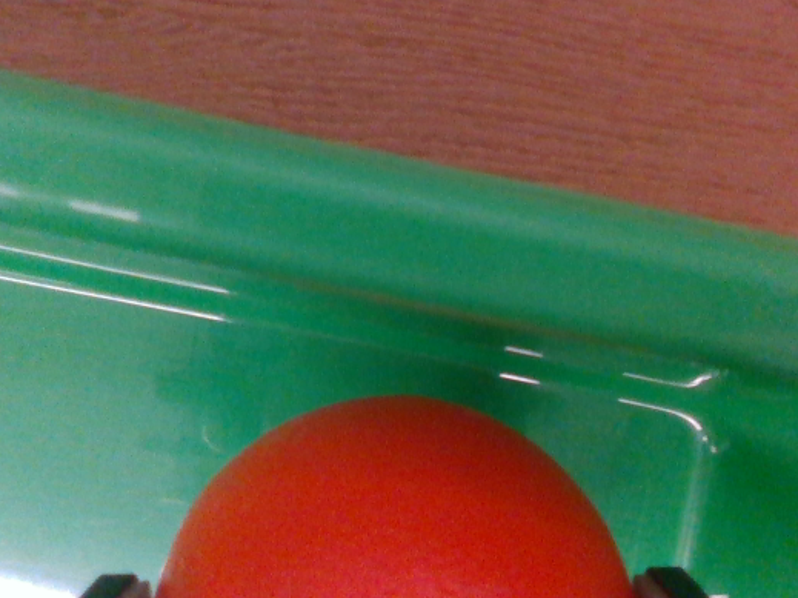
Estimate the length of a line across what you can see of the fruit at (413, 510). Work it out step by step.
Actual span ≈ 5.9 cm
Edge pixels: (191, 510), (595, 510)
Apparent span = 595 − 191 = 404 px
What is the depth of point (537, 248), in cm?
8.5
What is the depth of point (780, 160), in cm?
21.5
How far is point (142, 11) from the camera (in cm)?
20.8
